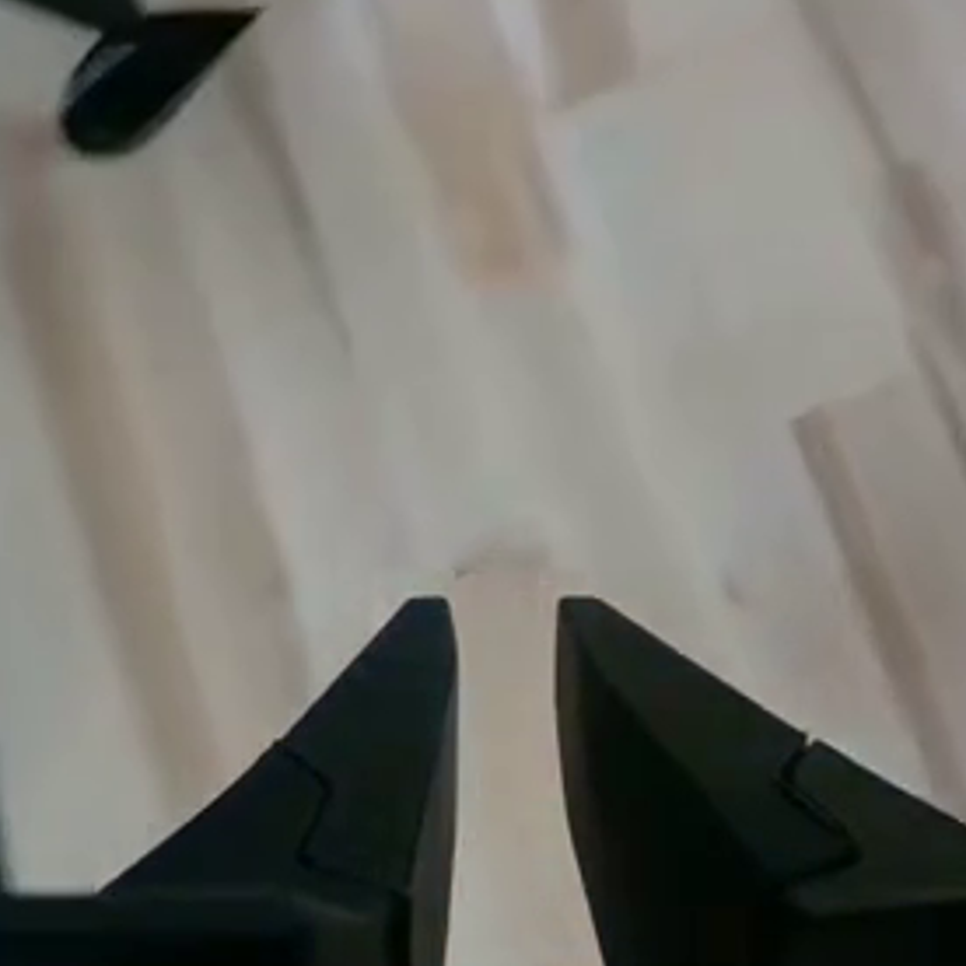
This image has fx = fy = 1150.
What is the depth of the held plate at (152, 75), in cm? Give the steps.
Physical span ~ 6.4 cm
Edge pixels: (74, 151), (192, 13)
Span in pixels = sqrt((192 - 74)**2 + (151 - 13)**2) = 182 px
Distance from the camera = focal length * physical span / span in pixels = 1150 * 6.4 / 182 = 40.4 cm
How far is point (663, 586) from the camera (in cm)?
37.1
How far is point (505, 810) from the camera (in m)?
0.38
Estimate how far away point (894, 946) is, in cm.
5.1
